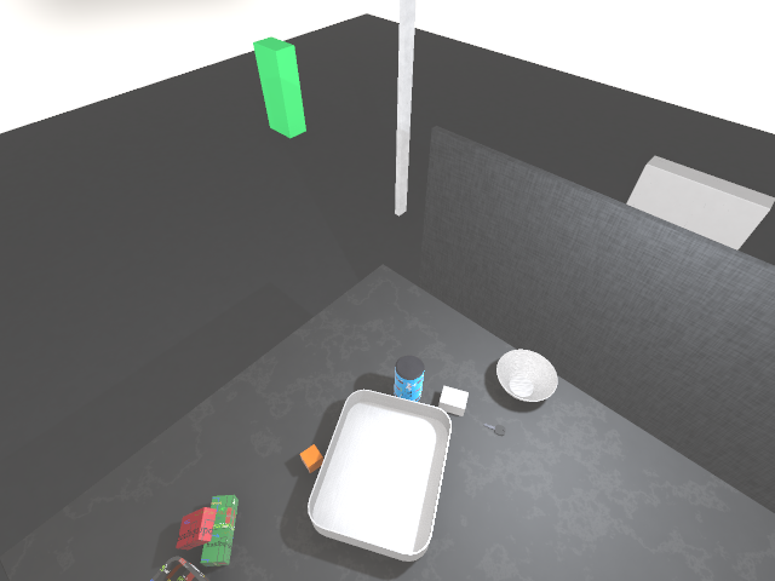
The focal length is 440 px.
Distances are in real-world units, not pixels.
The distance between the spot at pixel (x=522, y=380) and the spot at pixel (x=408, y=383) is 12 inches.
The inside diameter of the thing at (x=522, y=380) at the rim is 5 inches.
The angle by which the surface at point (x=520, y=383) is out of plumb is 89°.
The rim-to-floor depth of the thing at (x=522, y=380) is 2 inches.
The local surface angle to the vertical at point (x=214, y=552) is 90°.
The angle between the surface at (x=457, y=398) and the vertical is 89°.
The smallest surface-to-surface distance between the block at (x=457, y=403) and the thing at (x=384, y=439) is 1 inch.
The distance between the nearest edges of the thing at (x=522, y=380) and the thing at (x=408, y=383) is 7 inches.
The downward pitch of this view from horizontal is 48°.
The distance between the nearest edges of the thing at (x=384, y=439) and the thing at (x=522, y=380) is 6 inches.
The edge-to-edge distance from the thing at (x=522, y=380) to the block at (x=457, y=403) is 3 inches.
